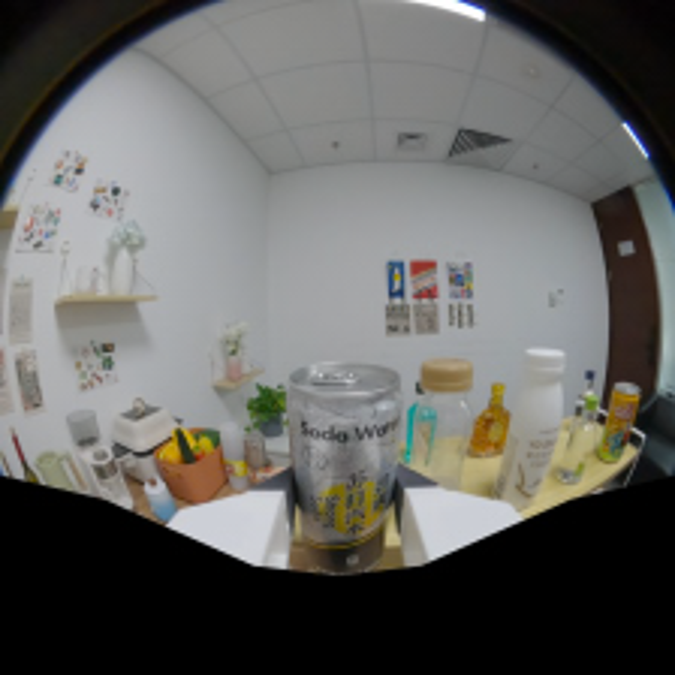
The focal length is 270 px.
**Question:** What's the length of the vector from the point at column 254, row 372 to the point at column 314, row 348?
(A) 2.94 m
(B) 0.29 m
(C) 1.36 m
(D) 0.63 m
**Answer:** D

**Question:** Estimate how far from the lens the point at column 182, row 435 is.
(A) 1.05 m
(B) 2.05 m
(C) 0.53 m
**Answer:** C

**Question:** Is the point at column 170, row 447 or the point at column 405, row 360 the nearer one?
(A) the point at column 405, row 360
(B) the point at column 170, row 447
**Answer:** B

